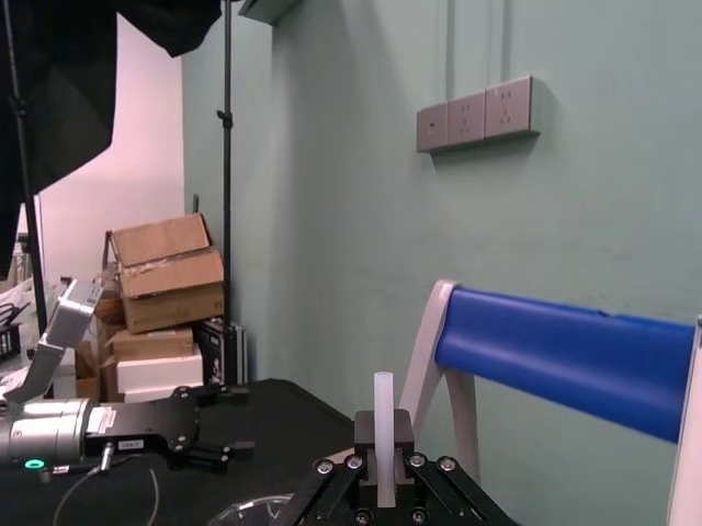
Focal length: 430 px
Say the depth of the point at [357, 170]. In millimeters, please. Roughly 1133 mm.
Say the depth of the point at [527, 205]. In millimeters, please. Roughly 743 mm.
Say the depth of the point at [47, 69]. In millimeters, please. Roughly 1088 mm.
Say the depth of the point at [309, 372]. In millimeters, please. Roughly 1399 mm.
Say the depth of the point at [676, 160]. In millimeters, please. Roughly 564 mm.
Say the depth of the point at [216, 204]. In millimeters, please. Roughly 2102 mm.
